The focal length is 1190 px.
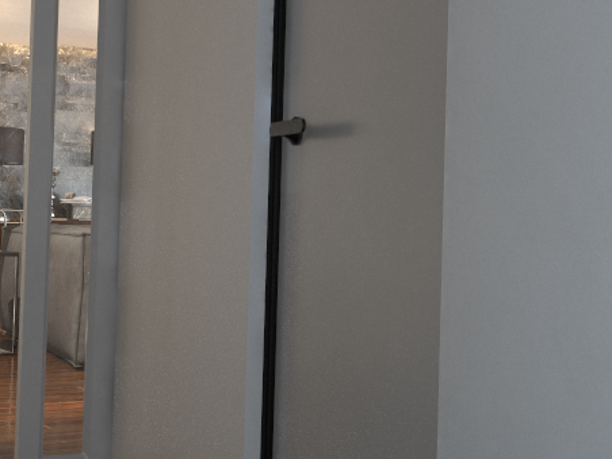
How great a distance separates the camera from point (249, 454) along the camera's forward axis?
2543mm

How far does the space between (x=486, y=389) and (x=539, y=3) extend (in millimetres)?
431

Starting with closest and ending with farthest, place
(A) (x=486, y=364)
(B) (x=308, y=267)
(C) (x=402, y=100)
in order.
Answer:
(A) (x=486, y=364), (C) (x=402, y=100), (B) (x=308, y=267)

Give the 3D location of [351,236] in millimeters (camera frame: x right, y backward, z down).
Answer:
(85, -2211, 12)

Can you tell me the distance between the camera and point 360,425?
2157 mm

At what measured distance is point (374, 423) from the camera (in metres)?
2.11

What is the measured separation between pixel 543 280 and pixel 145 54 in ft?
7.41

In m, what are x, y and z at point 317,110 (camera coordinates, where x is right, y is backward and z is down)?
(0.02, -2.36, -0.24)

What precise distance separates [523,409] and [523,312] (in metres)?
0.10

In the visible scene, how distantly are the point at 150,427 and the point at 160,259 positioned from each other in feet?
1.46

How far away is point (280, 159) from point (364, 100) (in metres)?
0.40

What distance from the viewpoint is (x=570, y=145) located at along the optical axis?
121 cm

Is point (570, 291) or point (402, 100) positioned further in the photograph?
point (402, 100)

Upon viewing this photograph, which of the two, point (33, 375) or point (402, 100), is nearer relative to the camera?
point (402, 100)

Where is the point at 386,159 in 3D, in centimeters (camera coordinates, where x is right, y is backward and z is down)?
(14, -209, -12)

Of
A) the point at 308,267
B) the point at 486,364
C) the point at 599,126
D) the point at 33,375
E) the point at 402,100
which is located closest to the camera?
the point at 599,126

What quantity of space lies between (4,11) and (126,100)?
720cm

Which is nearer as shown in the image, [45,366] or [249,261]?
[249,261]

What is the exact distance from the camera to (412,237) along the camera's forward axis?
6.56 feet

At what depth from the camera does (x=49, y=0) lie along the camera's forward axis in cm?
340

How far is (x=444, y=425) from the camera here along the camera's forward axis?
1425 mm

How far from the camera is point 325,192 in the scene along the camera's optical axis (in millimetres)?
2319

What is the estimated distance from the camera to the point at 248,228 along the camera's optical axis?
255 centimetres
